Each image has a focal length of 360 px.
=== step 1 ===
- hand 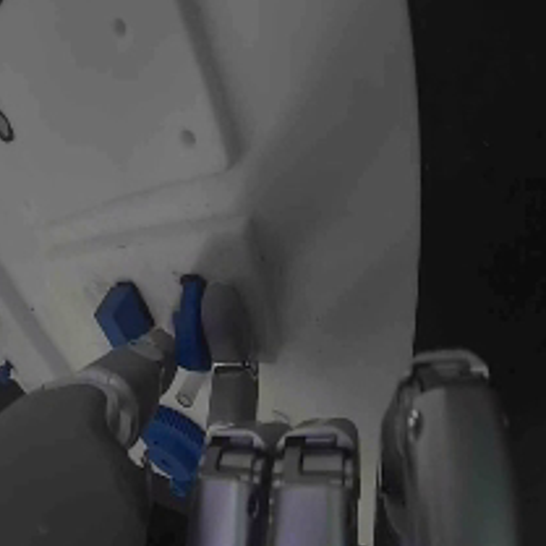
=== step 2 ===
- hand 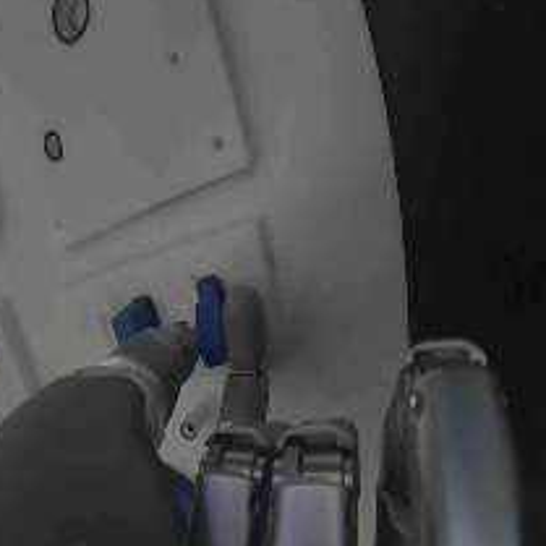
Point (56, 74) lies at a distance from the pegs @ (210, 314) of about 11.3 cm.
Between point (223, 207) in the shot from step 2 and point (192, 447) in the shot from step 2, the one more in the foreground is point (223, 207) in the shot from step 2.
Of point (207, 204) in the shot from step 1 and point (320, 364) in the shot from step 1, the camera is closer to point (207, 204) in the shot from step 1.
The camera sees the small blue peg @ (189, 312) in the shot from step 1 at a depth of 12.0 cm.
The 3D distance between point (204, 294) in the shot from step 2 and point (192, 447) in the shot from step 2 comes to 8.4 cm.
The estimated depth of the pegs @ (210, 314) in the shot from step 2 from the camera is 13.2 cm.
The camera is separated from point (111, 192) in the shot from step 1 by 11.7 cm.
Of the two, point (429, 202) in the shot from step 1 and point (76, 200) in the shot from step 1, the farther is point (76, 200) in the shot from step 1.
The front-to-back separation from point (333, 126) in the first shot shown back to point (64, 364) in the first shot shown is 13.2 cm.
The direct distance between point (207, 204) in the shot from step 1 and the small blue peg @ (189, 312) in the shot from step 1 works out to 3.0 cm.
